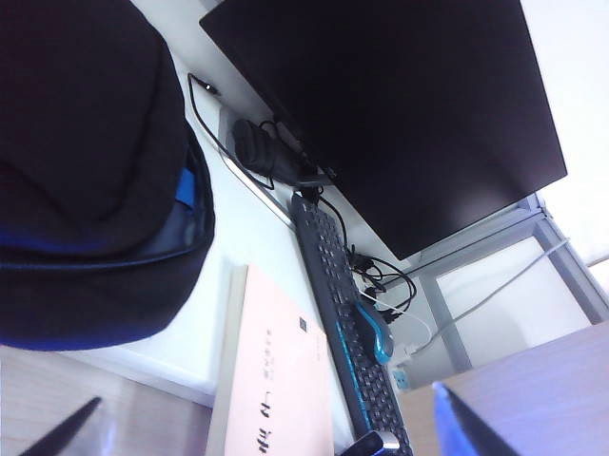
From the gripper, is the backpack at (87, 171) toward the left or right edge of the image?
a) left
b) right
a
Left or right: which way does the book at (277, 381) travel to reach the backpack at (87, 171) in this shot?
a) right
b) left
b
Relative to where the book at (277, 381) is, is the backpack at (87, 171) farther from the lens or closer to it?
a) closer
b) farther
a
